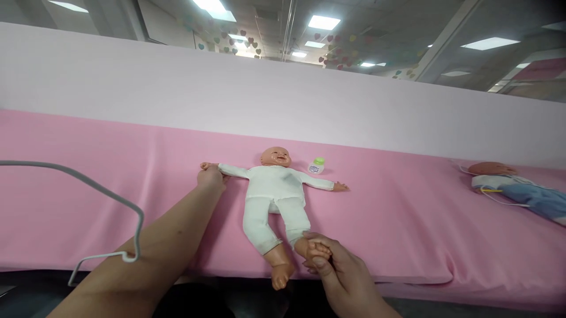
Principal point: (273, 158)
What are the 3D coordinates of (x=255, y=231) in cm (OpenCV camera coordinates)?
(-3.8, 20.2, 29.4)

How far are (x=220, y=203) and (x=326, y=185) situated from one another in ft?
1.120

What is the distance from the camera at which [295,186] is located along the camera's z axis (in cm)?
40.8

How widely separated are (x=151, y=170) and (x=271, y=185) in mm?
431

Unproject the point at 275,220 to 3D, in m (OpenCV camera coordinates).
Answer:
(0.005, 0.212, 0.364)

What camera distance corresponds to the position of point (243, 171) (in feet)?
1.572

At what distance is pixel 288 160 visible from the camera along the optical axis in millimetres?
494

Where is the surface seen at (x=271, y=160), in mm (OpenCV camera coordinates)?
(-7, 8, 482)

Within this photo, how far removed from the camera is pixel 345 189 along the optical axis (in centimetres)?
49.9

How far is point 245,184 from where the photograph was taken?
1.532 ft

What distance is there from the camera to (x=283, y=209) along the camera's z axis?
33.9 centimetres

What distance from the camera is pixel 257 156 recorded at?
0.636m

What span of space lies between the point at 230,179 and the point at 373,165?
76.0 cm

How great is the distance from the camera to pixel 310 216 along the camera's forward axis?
1.277 feet

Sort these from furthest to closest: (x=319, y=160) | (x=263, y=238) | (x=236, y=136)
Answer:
(x=236, y=136) > (x=319, y=160) > (x=263, y=238)

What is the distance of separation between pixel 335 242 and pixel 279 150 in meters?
0.367

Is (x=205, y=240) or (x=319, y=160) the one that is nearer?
(x=205, y=240)

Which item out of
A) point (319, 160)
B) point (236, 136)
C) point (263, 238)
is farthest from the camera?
point (236, 136)

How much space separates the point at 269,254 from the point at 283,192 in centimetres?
16.8

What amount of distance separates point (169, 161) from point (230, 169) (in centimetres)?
28.5

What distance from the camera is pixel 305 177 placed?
48.7cm

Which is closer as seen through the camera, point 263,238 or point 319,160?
point 263,238
